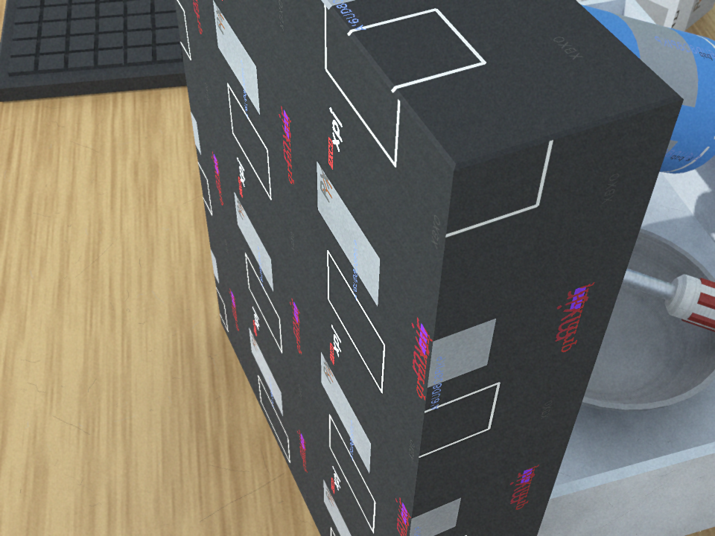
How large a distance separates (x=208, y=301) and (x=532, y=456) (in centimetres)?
26.9

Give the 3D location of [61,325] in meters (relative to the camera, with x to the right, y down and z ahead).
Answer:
(-0.155, 0.030, 0.502)

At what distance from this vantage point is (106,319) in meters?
0.506

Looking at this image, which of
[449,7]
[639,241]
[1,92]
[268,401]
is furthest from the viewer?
[1,92]

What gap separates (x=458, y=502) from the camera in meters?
0.283

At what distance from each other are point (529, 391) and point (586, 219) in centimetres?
6.3

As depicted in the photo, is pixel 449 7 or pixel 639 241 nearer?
pixel 449 7

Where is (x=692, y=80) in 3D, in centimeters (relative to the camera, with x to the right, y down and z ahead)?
(16.1, -9.0, 46.0)

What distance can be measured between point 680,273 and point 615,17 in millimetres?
139

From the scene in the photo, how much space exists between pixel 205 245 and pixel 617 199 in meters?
0.365

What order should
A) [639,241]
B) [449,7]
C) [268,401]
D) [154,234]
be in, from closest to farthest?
[449,7]
[268,401]
[639,241]
[154,234]

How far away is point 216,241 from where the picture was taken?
440 mm

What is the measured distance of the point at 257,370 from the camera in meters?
0.445

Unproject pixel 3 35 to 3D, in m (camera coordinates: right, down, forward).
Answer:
(-0.240, -0.158, 0.651)

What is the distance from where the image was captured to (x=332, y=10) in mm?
210

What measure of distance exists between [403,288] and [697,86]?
299mm

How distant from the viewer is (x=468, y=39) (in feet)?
0.666

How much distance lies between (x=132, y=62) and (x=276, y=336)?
319mm

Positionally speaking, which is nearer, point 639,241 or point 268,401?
point 268,401

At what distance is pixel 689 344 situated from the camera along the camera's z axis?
1.585ft

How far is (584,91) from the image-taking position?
192mm

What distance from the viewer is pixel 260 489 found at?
441 millimetres
